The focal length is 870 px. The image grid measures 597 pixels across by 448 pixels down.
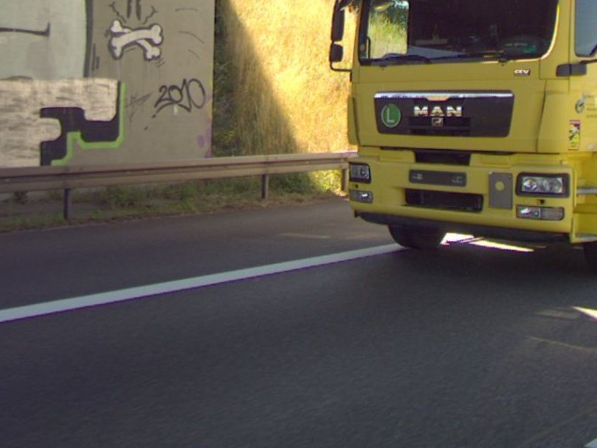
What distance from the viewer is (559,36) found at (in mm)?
7892

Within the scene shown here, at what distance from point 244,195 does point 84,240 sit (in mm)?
4949

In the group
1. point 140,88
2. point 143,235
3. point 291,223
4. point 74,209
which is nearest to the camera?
point 143,235

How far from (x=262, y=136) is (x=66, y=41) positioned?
573cm

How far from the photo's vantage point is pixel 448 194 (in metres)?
8.83

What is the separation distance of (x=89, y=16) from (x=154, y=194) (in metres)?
3.29

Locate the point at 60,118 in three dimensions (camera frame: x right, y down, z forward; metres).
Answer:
(-4.16, -1.72, 14.79)

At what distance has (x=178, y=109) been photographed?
667 inches

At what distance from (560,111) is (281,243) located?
322cm

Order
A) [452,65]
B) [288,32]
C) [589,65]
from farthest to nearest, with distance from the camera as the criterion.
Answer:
[288,32], [452,65], [589,65]

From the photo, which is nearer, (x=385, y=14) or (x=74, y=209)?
(x=385, y=14)

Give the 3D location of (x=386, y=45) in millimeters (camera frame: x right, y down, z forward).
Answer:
(868, -1724, 8903)

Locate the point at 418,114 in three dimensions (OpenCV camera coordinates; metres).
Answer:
(1.13, -1.02, 8.69)

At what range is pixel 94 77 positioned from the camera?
1526cm

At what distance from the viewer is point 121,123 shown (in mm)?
15904

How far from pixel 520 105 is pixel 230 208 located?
5.78 meters

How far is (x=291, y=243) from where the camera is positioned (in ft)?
31.6

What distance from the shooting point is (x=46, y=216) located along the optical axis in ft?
38.0

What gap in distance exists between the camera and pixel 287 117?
19.7 meters

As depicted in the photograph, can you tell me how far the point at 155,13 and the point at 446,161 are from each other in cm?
931

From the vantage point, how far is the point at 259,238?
391 inches

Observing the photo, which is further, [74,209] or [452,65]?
[74,209]

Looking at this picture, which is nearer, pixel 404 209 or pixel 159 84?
pixel 404 209
